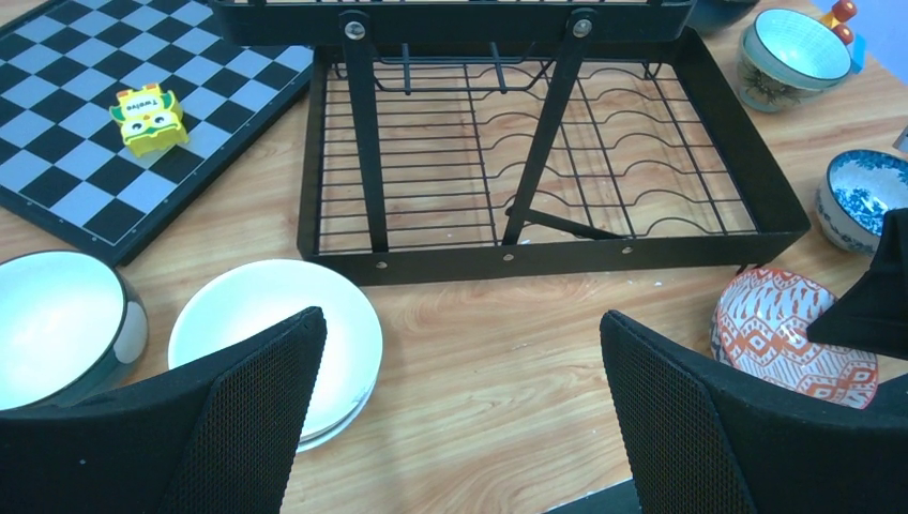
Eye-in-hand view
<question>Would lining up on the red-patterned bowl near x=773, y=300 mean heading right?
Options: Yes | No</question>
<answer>Yes</answer>
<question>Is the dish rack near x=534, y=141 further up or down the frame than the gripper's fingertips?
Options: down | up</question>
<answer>up</answer>
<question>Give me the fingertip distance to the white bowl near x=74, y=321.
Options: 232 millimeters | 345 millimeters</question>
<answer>345 millimeters</answer>
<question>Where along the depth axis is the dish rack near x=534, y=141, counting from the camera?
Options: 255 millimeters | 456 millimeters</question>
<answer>255 millimeters</answer>
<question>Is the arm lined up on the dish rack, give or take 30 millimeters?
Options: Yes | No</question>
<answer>No</answer>
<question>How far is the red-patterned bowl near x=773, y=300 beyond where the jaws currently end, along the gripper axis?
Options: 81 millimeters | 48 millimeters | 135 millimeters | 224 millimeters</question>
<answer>135 millimeters</answer>
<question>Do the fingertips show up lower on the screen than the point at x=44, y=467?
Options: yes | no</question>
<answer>no</answer>
